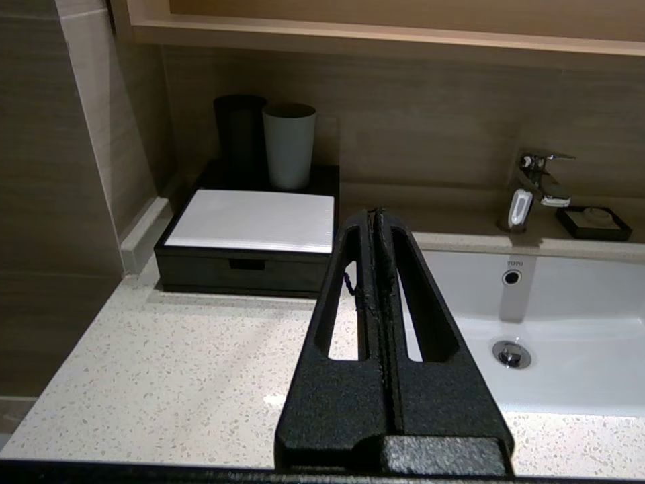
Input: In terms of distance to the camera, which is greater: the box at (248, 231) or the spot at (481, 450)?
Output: the box at (248, 231)
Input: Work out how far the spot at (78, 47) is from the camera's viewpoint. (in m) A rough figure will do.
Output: ~0.43 m
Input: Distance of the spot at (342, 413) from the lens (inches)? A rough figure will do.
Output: ~3 in
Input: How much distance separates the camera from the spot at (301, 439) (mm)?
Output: ~69 mm
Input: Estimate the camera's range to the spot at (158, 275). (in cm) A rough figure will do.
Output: ~56 cm
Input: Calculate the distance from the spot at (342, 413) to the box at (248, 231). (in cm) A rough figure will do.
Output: ~47 cm
